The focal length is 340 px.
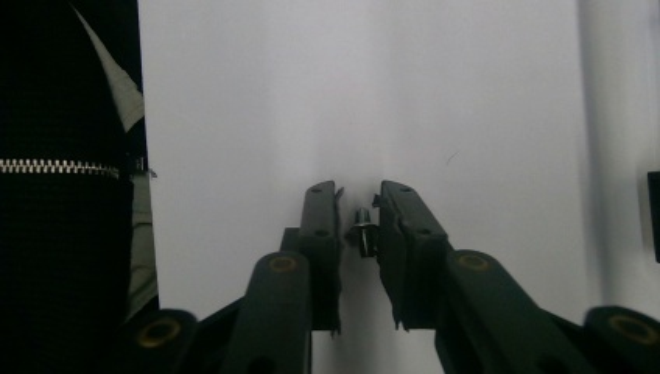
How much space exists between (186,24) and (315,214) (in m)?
0.09

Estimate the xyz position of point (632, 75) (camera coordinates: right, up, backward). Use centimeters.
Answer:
(9.4, 3.4, -10.4)

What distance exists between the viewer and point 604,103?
0.10m

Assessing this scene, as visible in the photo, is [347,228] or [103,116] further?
[103,116]

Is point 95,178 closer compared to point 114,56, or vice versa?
point 95,178

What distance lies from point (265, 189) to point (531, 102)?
0.09 m

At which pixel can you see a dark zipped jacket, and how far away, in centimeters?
(63, 194), 15.5 centimeters

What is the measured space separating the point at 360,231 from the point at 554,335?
0.06m

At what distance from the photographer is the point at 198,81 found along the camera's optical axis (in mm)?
115

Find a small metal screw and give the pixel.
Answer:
(361, 231)

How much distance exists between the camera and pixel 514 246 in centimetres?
10.8

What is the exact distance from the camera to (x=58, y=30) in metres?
0.17

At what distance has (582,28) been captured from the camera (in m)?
0.10

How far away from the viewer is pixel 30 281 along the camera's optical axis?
15.5 centimetres

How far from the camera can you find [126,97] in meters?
0.19

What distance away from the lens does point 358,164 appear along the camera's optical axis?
0.11m

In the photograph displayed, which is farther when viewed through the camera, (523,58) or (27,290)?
(27,290)

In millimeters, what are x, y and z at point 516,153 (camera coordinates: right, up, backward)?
(59, 11, -107)

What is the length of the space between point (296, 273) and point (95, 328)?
0.17 meters
